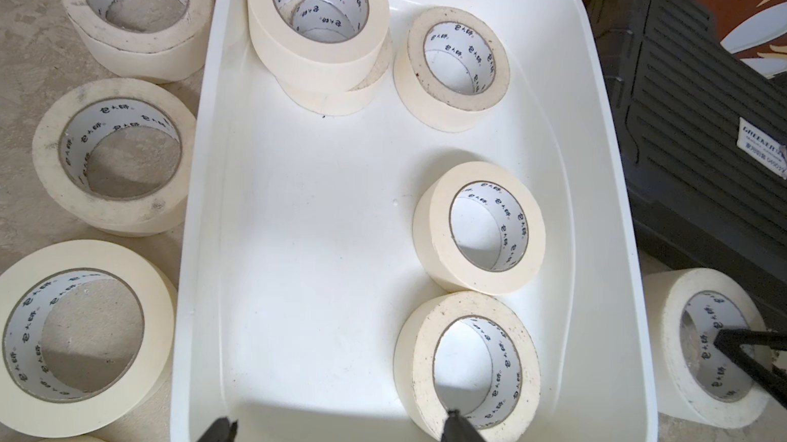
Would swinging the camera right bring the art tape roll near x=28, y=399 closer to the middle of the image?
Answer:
no
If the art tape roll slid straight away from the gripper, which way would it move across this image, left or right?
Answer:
left
